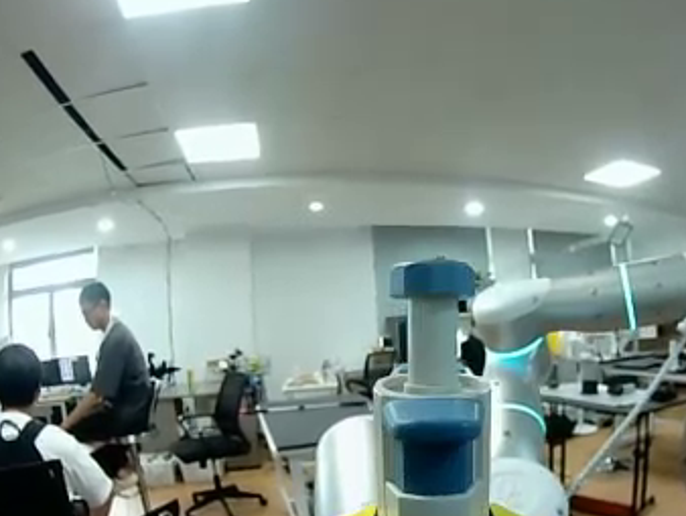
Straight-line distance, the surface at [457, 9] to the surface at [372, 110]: 1.16 m.
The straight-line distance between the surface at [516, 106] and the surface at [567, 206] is 2.56 m.
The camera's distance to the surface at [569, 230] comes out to 6.00 m.
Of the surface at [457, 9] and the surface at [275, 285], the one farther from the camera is the surface at [275, 285].
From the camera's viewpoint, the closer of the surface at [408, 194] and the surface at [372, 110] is the surface at [372, 110].
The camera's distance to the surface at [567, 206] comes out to 4.73 m.
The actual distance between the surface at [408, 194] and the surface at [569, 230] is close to 3.18 m.
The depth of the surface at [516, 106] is 2.71 m.
